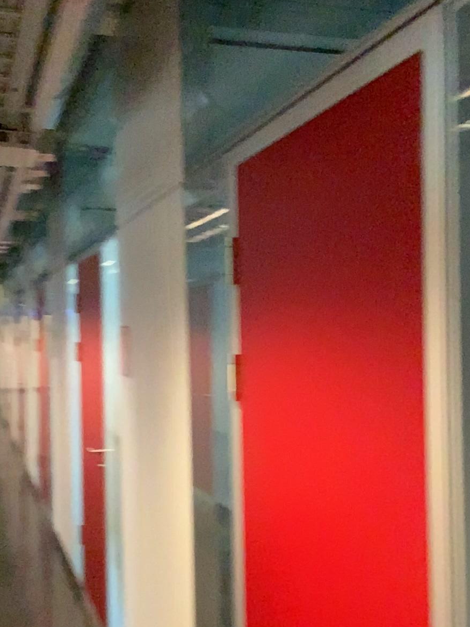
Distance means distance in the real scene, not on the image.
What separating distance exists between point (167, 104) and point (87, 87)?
1596mm

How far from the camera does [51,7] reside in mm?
1833

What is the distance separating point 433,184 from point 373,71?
0.91 ft

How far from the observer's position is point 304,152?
1.70m

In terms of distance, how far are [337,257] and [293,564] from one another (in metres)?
0.67

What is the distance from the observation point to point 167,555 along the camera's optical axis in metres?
2.91

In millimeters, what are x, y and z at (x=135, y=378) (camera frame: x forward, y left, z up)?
(3043, 353, -231)

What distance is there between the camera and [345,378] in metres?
1.54

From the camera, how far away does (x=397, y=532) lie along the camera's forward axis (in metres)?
1.35

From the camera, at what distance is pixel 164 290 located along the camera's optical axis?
2866 mm

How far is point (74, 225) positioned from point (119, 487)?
163 centimetres

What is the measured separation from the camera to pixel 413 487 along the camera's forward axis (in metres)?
1.31

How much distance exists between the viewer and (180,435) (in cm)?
281

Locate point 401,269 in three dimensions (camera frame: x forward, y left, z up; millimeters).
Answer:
(1345, -260, 68)

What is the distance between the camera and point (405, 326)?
4.37ft

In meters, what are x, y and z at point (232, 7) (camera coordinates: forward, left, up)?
(2.85, 0.01, 1.00)
